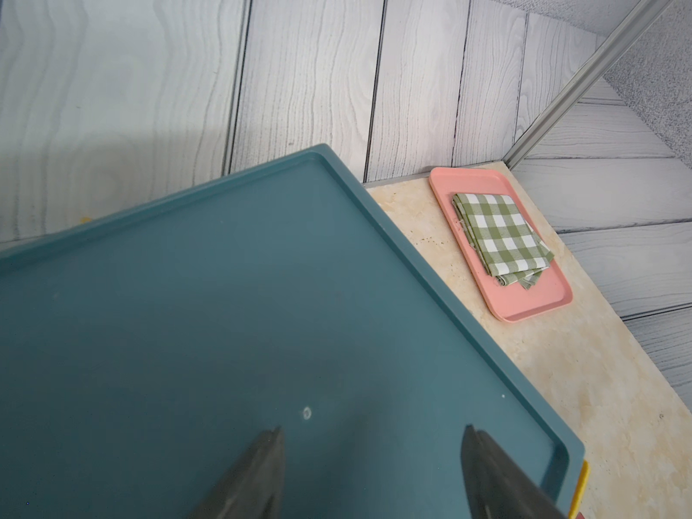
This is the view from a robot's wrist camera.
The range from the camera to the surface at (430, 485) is 10.2 cm.
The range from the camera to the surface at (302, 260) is 13.6 cm.
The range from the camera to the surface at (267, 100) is 32.2 cm.
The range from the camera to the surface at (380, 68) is 36.1 cm.
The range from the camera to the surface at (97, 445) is 8.5 cm.
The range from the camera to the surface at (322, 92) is 34.6 cm.
